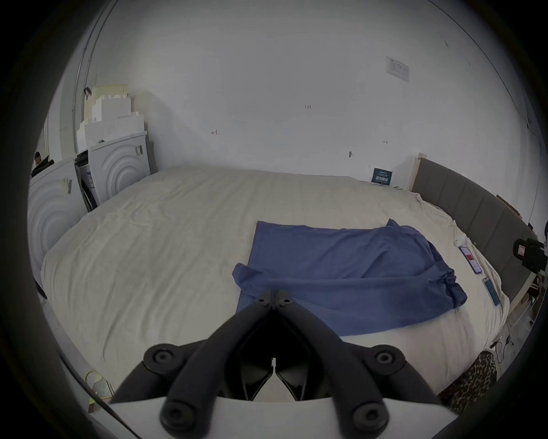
What's the distance to point (177, 249) from the camera position? No need to be exact.
Answer:
14 inches
Depth of point (282, 257) from the viewer? No need to be exact.
Answer:
15 inches
What's the distance from my viewpoint to point (160, 320)? No need to be exact.
Answer:
8 inches
Identify the one closer to the camera: point (389, 324) or point (395, 204).
Answer:
point (389, 324)
Say whether point (267, 109) sits closer to the lens than point (351, 270) does.
Answer:
no
